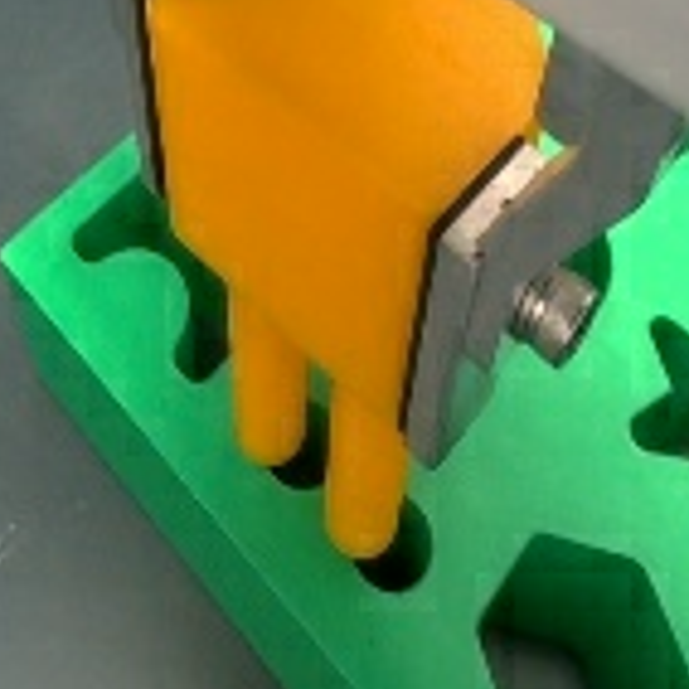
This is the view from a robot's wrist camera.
- How far off is the spot at (647, 138) from whoever took this picture? Answer in a sentence.
- The camera is 3.8 in from the spot at (647, 138).
- Estimate the camera's range to the spot at (50, 361). Tell me briefly.
- 9.5 in.
- Quick one: depth of the spot at (458, 473)? Tell me briefly.
- Roughly 8.2 in.
- Work out which of the spot at (162, 579) and the spot at (647, 555) is closer to the camera. Tell me briefly.
- Going with the spot at (647, 555).
- What's the depth of the spot at (385, 356) in this frame? Tell me briefly.
- 5.3 in.
- camera to the spot at (414, 143) distance pls
Tell me briefly.
- Estimated at 4.8 in.
